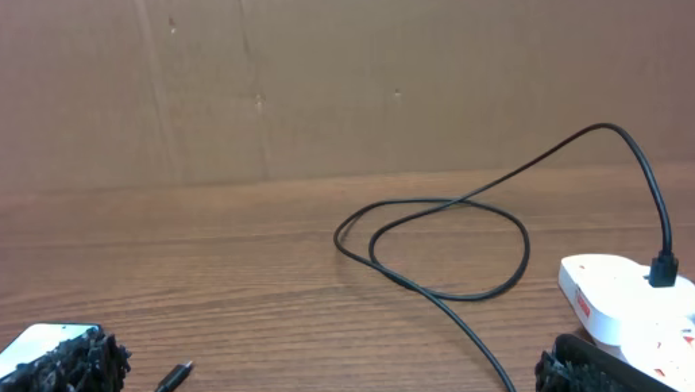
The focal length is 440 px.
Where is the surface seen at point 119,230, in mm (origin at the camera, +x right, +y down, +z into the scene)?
(-292, 44, 551)

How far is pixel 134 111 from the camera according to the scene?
2.053ft

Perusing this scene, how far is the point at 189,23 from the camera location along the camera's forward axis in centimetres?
56.9

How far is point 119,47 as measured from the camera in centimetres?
58.9

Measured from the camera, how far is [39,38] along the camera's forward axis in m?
0.591

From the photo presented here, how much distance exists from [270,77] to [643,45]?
0.470m

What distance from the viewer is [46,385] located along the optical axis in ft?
0.228

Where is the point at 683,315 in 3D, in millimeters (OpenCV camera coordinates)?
(209, 74, 275)

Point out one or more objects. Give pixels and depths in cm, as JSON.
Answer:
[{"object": "brown cardboard wall", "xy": [342, 61], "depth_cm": 57.6}, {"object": "socket", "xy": [632, 307], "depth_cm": 28.1}]

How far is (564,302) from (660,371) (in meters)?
0.099

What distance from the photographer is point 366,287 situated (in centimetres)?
40.7

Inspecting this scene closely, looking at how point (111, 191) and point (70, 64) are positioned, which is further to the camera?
point (111, 191)

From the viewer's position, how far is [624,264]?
349 millimetres

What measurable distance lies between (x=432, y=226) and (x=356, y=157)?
183 mm

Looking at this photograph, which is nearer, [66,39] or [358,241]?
[358,241]

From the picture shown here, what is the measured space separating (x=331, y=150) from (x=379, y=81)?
11.8 cm

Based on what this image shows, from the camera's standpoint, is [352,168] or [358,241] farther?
[352,168]

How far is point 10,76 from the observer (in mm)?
617
